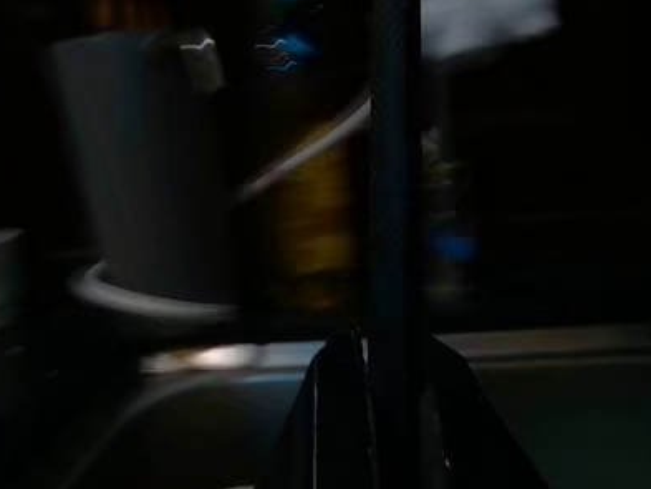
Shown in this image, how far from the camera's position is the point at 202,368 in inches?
21.41

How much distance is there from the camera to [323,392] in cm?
8.0

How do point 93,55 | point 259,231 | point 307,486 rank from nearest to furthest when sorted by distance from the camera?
point 307,486
point 93,55
point 259,231

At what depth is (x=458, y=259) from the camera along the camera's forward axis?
0.527m

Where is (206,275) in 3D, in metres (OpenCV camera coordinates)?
(-0.099, 0.026, 0.551)

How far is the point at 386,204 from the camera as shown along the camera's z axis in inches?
3.09

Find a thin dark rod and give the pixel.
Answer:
(388, 116)

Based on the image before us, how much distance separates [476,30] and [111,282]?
363 millimetres

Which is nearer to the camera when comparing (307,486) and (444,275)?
(307,486)

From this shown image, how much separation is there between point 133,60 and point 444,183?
255 millimetres

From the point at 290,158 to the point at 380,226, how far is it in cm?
46.3

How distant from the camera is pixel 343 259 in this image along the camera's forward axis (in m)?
0.583

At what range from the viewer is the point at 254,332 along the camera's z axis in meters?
0.557

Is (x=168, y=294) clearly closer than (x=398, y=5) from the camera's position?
No

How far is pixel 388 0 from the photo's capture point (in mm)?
74

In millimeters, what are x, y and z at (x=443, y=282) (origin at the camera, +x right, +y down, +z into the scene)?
(99, 32, 569)

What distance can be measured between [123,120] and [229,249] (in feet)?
0.447

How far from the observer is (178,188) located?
1.734 ft
